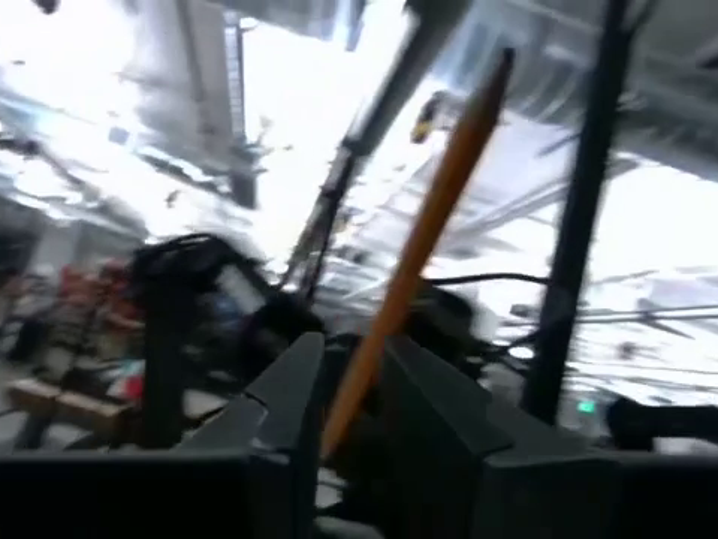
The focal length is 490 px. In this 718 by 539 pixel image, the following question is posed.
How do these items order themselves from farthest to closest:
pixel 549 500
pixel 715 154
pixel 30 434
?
pixel 715 154
pixel 30 434
pixel 549 500

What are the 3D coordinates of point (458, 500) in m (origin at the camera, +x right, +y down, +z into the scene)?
(0.013, 0.030, 0.063)

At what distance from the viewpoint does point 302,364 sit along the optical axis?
0.275 ft

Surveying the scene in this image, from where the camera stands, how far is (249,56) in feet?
10.01

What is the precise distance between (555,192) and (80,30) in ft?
11.47

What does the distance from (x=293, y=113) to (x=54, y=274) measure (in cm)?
291.5

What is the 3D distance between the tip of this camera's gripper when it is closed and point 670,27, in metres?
2.40

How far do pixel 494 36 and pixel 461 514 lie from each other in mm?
2361

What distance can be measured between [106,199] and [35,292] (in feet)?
3.71

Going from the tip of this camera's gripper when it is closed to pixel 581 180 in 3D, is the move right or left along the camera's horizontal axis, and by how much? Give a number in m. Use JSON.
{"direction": "right", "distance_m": 0.258}

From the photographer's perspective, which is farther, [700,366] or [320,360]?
[700,366]

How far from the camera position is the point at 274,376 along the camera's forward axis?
7.9cm

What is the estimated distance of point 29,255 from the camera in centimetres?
439.4

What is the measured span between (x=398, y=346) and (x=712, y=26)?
2428 mm

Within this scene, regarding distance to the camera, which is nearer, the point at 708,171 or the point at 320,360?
the point at 320,360

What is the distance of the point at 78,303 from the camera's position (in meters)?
4.46

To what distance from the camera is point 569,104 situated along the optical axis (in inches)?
90.15

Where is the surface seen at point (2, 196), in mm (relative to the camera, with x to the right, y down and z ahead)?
(-3457, -706, 4373)

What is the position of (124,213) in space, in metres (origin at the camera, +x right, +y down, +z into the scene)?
(-2.393, -0.574, 4.747)

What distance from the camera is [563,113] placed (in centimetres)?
233.6

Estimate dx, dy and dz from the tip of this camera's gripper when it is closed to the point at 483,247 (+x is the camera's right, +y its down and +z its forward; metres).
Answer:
(1.039, -0.202, 4.080)

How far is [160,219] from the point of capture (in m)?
4.87

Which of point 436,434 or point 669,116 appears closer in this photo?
point 436,434

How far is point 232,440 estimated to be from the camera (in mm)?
59

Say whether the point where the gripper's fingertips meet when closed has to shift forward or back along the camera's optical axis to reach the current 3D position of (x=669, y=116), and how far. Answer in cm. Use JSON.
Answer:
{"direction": "forward", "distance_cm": 217.6}

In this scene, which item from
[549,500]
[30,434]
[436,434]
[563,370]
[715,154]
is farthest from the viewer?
[715,154]

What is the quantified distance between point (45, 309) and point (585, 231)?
16.502 ft
